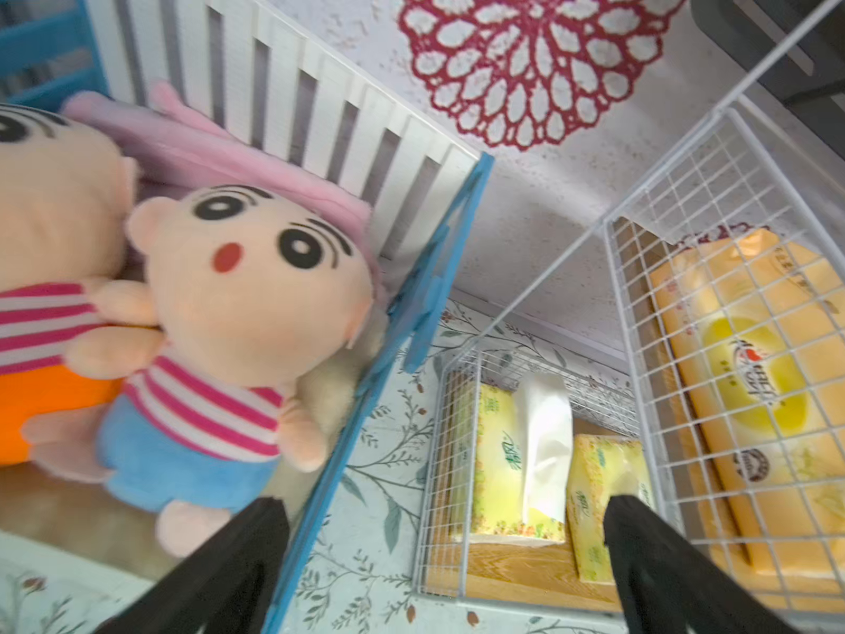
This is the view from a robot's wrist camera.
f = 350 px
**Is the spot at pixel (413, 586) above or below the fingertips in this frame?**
below

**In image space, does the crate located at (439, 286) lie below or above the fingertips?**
above

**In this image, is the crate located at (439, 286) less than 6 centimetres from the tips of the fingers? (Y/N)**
N

